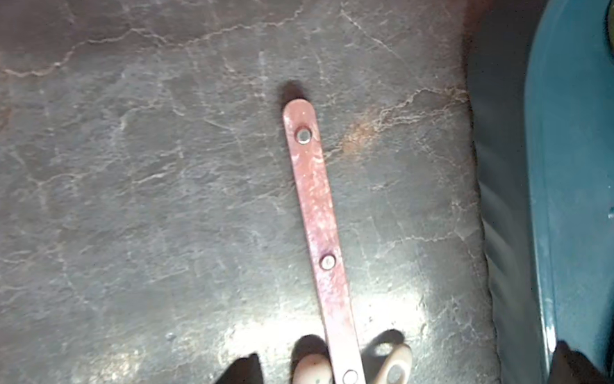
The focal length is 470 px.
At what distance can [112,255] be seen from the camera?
18.4 cm

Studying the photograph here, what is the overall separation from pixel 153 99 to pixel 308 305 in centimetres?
9.3

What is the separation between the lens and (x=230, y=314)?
0.643ft

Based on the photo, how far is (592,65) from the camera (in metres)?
0.183

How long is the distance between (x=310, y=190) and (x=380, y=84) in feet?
0.150

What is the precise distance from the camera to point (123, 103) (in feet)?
0.555

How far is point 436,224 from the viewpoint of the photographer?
196mm

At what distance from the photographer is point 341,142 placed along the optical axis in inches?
7.13

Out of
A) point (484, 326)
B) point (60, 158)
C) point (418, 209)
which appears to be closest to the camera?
point (60, 158)

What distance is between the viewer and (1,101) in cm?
16.6

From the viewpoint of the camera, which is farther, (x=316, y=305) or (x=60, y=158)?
(x=316, y=305)

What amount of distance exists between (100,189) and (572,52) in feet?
0.622

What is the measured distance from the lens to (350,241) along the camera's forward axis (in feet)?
0.634

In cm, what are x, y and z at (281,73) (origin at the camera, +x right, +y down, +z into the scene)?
(-0.8, -4.1, 17.1)

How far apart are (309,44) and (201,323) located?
104 mm

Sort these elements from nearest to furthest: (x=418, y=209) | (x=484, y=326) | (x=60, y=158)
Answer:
(x=60, y=158) < (x=418, y=209) < (x=484, y=326)

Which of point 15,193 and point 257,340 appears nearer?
point 15,193

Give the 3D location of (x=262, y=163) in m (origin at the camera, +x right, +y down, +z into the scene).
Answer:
(-0.015, -0.011, 0.180)

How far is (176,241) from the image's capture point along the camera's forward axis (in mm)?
185

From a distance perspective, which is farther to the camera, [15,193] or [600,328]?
[600,328]

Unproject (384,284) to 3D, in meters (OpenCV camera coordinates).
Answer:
(0.034, 0.035, 0.201)

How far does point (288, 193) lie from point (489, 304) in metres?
0.104
